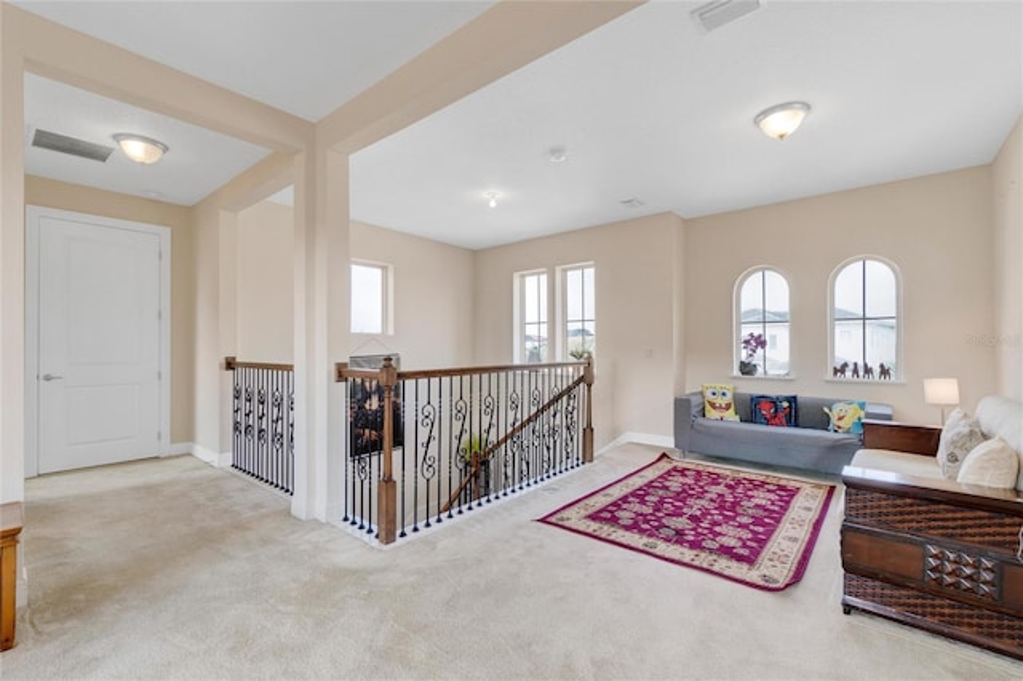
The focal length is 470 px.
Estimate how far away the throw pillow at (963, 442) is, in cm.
263.3
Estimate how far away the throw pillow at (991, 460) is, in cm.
204.1
